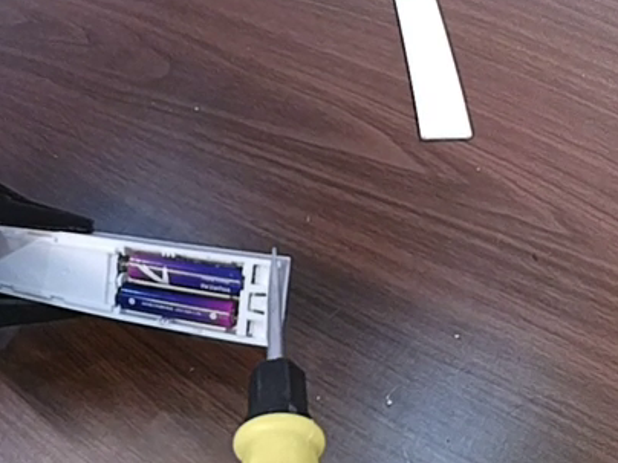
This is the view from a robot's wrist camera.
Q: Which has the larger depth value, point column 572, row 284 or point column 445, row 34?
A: point column 445, row 34
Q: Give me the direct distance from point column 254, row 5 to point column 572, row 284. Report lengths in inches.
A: approx. 11.1 inches
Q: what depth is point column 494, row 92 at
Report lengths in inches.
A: approx. 11.5 inches
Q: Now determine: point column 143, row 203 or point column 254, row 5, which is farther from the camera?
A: point column 254, row 5
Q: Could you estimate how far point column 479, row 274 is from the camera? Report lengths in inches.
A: approx. 9.4 inches
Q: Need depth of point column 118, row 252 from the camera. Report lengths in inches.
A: approx. 6.9 inches
